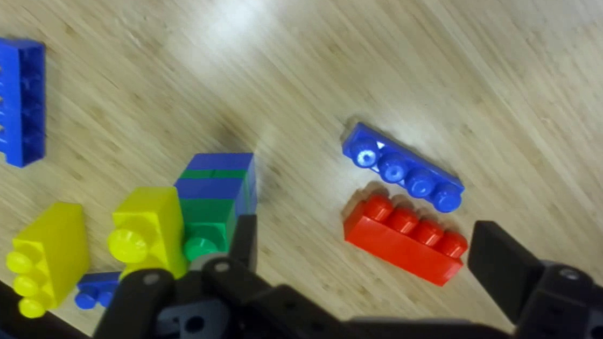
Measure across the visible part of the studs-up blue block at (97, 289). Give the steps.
True span ≈ 3.7 cm
Endpoints: (96, 273), (98, 302)
Apparent span = √((98 - 96)² + (302 - 273)²) = 29 px
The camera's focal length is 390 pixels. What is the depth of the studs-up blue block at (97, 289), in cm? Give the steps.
Distance from the camera = focal length × true span / apparent span = 390 × 3.7 / 29 = 49.8 cm
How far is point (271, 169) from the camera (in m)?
0.43
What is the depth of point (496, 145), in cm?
39.4
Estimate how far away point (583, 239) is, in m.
0.44
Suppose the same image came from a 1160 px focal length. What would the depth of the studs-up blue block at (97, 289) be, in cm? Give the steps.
Distance from the camera = focal length × true span / apparent span = 1160 × 3.7 / 29 = 148.0 cm
